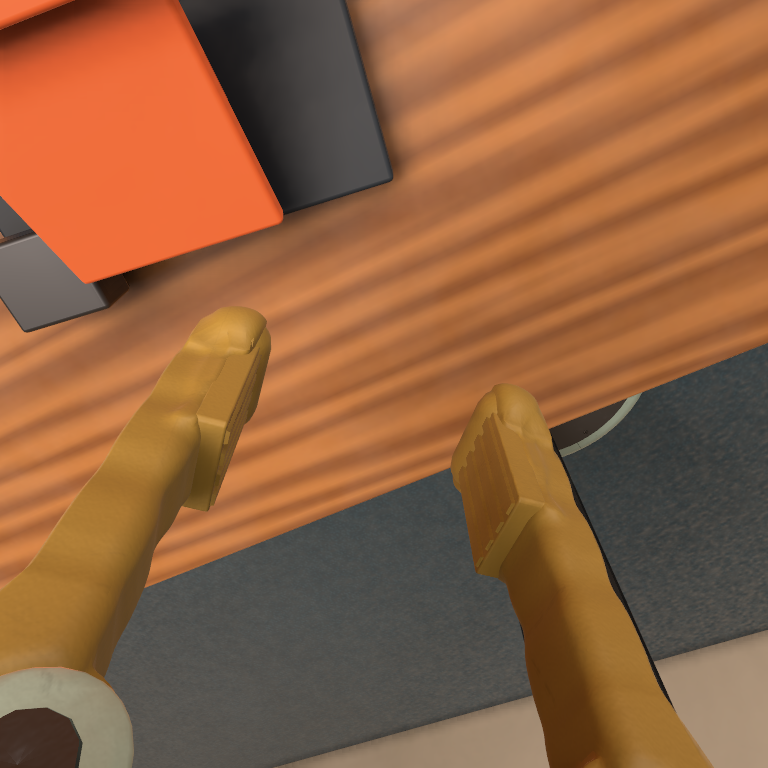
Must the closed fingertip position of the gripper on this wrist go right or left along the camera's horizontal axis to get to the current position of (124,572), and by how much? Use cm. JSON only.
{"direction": "left", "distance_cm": 2.8}

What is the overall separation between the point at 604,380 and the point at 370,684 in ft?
5.71

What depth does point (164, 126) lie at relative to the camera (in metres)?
0.16

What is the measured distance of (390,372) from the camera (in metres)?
0.28

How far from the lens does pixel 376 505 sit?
53.44 inches

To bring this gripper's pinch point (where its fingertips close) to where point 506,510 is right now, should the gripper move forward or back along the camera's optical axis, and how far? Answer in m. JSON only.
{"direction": "back", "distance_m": 0.030}

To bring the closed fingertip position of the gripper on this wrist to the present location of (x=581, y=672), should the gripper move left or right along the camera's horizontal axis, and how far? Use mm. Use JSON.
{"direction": "right", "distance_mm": 33}

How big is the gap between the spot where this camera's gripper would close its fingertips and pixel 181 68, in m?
0.11

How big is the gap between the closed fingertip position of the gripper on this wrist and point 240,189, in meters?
0.09

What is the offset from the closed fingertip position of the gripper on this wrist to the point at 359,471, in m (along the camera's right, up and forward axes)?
(-0.009, -0.044, 0.172)

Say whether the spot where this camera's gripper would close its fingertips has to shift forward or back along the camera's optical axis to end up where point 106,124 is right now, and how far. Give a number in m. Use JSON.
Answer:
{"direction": "forward", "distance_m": 0.026}

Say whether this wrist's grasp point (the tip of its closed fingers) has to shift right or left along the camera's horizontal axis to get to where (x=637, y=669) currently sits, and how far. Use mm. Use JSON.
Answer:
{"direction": "right", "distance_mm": 41}

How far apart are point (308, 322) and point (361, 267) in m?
0.04

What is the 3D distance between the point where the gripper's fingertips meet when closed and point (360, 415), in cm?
15.4

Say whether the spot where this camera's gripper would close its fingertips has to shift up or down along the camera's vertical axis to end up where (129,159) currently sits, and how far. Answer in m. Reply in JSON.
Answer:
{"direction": "up", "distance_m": 0.073}

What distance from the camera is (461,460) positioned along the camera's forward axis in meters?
0.14

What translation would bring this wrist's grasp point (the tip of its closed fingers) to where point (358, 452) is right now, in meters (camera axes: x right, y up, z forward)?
(-0.010, -0.033, 0.166)

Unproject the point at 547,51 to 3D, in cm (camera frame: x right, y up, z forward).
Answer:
(6.1, 12.4, 20.7)

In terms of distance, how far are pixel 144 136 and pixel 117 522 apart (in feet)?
0.45

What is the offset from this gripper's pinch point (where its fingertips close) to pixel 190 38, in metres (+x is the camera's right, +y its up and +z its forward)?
(-0.047, 0.096, 0.012)
